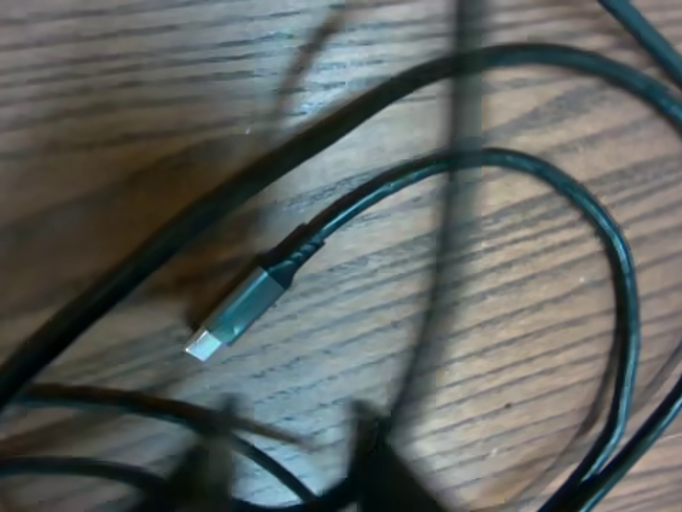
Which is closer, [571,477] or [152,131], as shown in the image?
[152,131]

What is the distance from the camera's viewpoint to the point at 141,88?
4.04 inches

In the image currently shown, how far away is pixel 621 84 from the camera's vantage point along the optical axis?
0.133 meters

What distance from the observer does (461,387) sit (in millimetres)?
142

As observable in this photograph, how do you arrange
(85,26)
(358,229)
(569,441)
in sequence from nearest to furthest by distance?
(85,26)
(358,229)
(569,441)

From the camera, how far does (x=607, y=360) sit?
0.503 feet

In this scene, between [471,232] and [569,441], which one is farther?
[569,441]

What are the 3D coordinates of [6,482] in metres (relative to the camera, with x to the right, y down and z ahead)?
(-0.088, 0.060, 0.113)

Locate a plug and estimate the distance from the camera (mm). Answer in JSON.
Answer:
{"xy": [236, 316], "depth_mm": 115}

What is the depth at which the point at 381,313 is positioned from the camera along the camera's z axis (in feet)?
0.426

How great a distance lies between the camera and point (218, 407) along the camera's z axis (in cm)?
12.4

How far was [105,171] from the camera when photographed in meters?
0.104

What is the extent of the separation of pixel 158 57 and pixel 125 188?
31 millimetres

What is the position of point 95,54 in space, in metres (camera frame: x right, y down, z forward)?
(-0.055, -0.045, 0.099)

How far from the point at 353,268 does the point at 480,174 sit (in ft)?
0.141

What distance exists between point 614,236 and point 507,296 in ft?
0.119

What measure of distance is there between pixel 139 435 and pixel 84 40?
0.099 m

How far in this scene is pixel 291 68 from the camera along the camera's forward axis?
0.362ft
